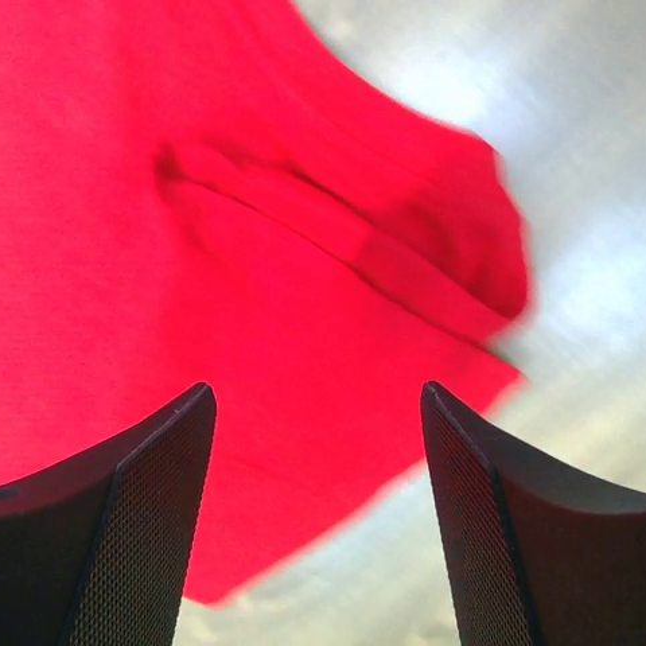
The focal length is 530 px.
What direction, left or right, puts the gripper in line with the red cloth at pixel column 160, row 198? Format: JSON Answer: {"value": "left"}
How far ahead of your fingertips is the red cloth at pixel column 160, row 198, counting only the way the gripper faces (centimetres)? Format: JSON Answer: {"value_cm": 10.1}
